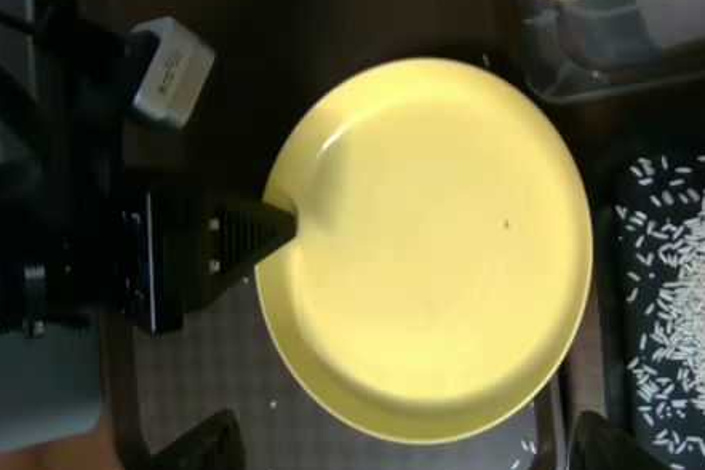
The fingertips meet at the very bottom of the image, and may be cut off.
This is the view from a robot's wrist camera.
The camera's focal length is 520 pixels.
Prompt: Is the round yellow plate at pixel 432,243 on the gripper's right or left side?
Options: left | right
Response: right

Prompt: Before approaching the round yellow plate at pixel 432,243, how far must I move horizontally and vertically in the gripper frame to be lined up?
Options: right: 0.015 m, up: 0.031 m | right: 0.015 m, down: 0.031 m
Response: right: 0.015 m, down: 0.031 m

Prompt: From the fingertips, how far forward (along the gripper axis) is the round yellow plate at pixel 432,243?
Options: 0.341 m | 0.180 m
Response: 0.180 m

